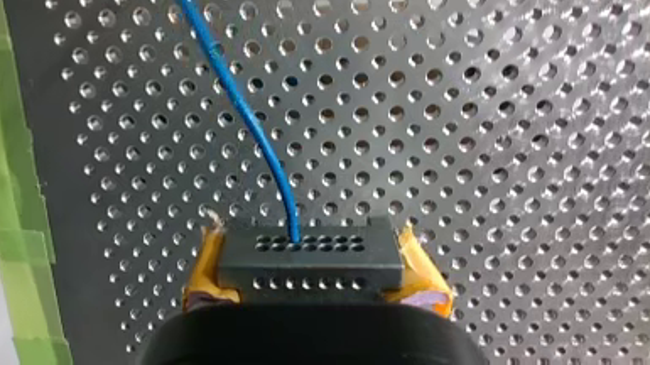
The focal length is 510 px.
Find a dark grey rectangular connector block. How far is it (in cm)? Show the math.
Position in the image: (343, 266)
Edge pixels: (218, 263), (398, 259)
Apparent size = √((398 − 218)² + (263 − 259)²) = 180 px
Physical size ≈ 4.0 cm
Depth = focal length × physical size ÷ apparent size = 510 × 4.0 ÷ 180 = 11.3 cm
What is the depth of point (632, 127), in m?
0.285
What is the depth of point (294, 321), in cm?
8.0
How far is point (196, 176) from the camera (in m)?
0.317
